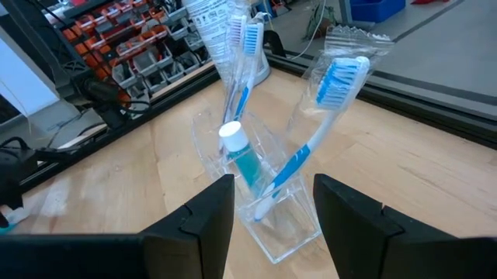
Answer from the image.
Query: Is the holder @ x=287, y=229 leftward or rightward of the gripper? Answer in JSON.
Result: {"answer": "right"}
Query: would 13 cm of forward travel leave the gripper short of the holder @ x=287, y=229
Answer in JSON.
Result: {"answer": false}
